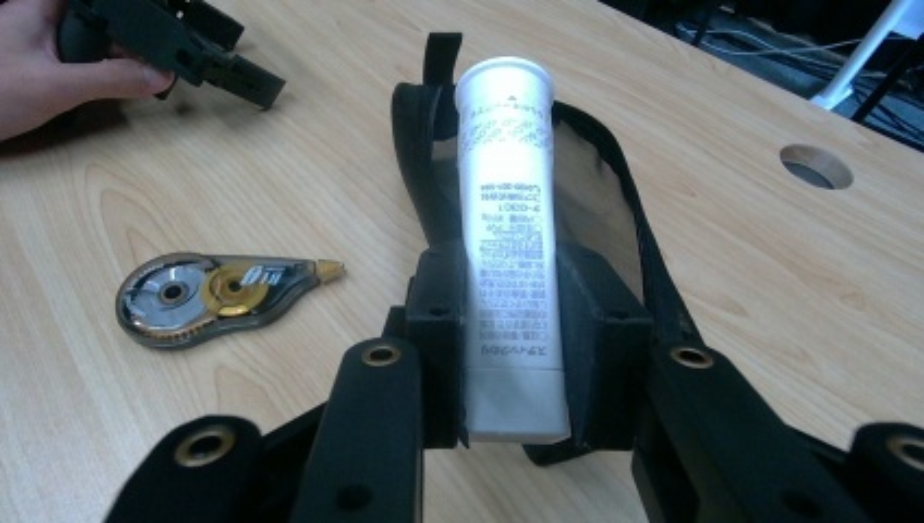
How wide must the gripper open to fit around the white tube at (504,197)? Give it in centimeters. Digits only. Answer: 2.0
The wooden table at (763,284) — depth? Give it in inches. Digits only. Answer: 10.6
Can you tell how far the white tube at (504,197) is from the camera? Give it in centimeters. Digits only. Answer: 11.2
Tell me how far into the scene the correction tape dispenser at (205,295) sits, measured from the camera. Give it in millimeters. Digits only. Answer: 221
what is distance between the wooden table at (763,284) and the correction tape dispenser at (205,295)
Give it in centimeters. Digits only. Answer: 29.6
